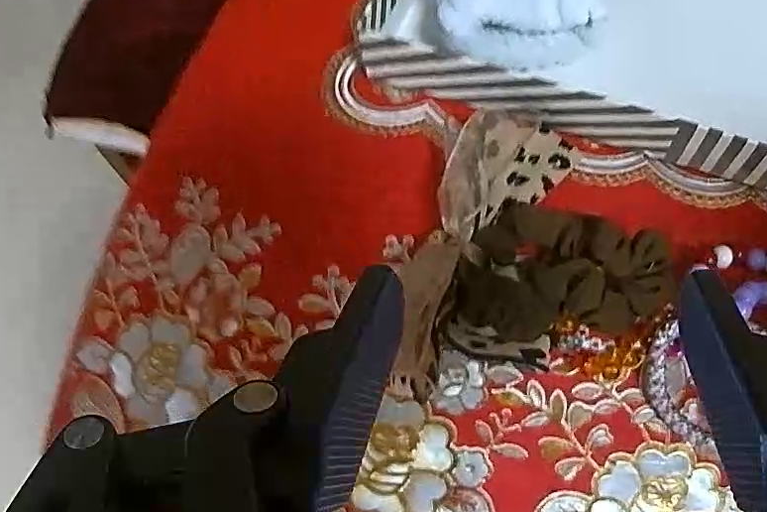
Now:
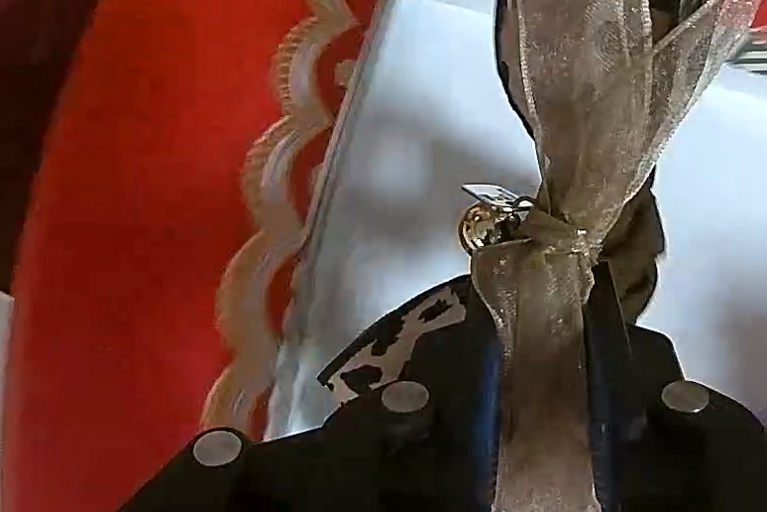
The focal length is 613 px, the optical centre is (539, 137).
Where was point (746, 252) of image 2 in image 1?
out of view
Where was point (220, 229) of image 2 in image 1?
out of view
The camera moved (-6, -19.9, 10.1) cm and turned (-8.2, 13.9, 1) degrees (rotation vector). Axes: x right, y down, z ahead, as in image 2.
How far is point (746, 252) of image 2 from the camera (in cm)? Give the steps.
Same point in image 1: out of view, so can't triangulate
Estimated depth ≈ 24.1 cm
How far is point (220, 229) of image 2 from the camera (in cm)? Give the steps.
Same point in image 1: out of view, so can't triangulate
Estimated depth ≈ 19.0 cm
